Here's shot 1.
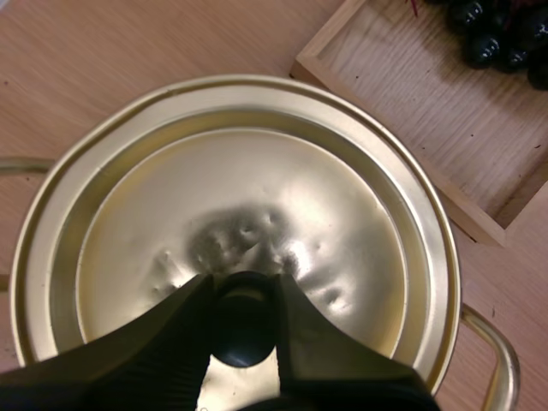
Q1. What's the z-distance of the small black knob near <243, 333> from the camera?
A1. Approximately 113 mm

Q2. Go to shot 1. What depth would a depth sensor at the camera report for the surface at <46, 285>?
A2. Approximately 125 mm

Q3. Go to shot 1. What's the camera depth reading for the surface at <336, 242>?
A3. Approximately 142 mm

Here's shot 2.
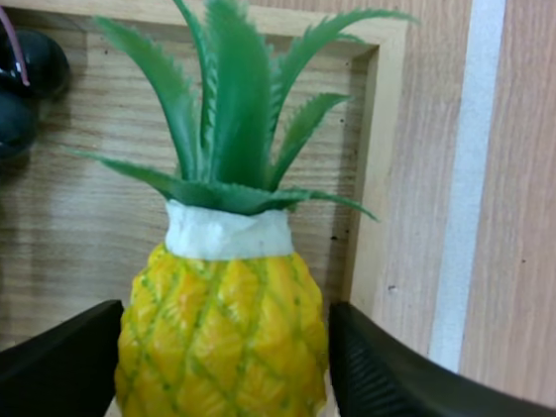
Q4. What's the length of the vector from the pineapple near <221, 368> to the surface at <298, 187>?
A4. Approximately 71 mm

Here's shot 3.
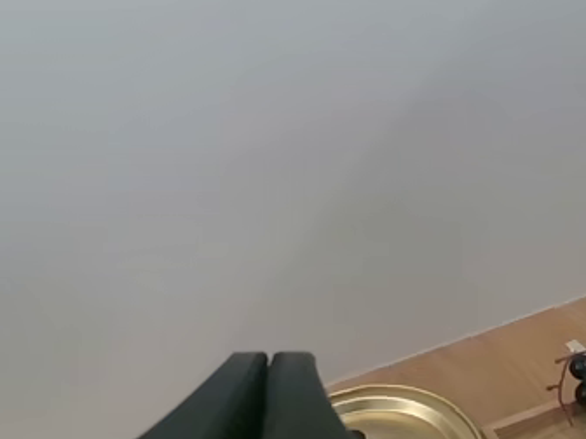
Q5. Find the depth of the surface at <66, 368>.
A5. Approximately 604 mm

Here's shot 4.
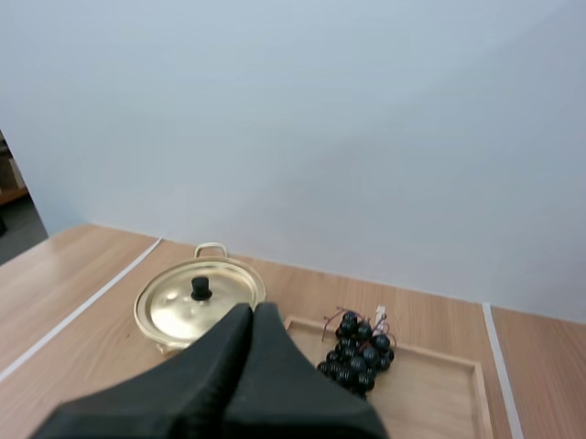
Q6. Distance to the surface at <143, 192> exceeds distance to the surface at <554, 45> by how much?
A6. Approximately 292 mm

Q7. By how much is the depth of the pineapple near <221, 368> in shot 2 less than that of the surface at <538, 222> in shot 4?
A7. 409 mm

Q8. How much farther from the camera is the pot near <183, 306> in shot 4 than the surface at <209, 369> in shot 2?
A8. 372 mm

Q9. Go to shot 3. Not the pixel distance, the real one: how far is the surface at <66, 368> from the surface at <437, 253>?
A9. Approximately 345 mm

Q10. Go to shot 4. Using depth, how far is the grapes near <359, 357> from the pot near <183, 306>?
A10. Approximately 227 mm

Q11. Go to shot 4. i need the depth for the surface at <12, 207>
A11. Approximately 2368 mm

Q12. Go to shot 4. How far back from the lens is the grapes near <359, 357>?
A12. Approximately 413 mm

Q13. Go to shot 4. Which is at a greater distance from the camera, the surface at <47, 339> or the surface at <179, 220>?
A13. The surface at <179, 220>

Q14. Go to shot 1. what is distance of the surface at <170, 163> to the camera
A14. Approximately 136 mm

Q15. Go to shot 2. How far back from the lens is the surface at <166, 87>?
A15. Approximately 86 mm

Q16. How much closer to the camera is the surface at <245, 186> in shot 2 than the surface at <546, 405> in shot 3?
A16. 431 mm

